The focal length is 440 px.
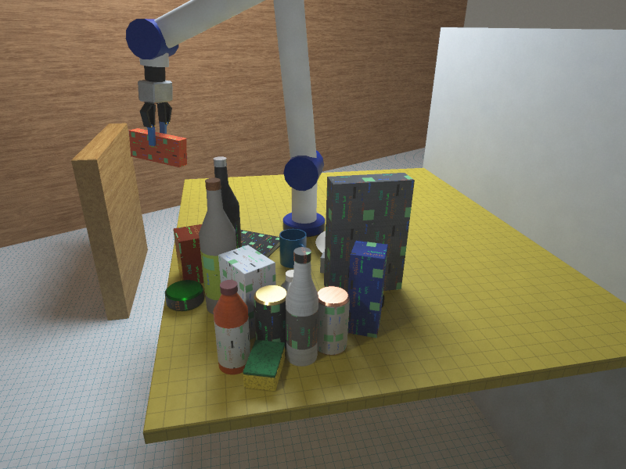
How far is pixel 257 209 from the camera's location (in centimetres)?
152.7

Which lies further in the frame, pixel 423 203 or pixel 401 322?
pixel 423 203

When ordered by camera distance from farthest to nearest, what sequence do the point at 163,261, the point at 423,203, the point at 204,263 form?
the point at 163,261 → the point at 423,203 → the point at 204,263

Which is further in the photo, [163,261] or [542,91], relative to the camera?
[163,261]

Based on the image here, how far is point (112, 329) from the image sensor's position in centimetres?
210.9

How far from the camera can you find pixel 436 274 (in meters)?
1.140

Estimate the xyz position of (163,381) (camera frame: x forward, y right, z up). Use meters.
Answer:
(0.785, -0.269, -0.264)

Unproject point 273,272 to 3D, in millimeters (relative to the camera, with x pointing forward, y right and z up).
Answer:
(869, -79, -76)

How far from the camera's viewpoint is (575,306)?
101.8 centimetres

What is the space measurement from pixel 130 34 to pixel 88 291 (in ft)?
5.471

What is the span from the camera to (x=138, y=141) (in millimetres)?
1344

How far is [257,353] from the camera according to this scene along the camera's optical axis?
799 mm

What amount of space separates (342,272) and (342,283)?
0.030 meters

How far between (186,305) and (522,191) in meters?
1.057

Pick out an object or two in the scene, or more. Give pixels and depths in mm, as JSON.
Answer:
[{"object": "mug", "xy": [290, 245], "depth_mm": 1130}, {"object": "can", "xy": [185, 295], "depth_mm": 970}, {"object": "box", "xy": [163, 149], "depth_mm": 1324}]

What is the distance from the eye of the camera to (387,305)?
1011mm

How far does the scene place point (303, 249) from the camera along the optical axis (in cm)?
75.7

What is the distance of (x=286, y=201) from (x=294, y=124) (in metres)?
0.432
